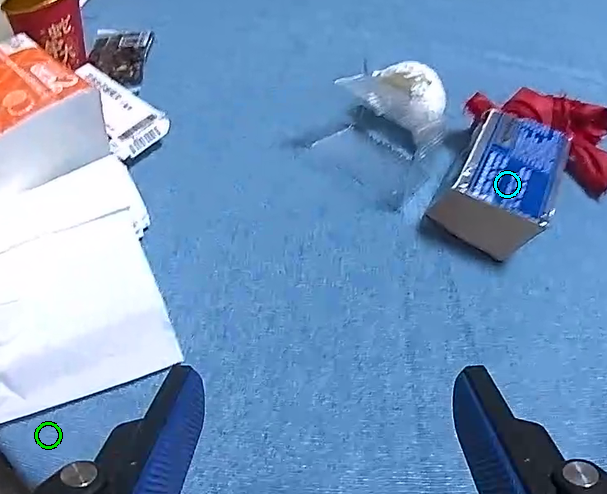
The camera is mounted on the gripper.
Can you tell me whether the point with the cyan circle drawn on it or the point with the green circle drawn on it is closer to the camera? The point with the green circle drawn on it is nearer the lens.
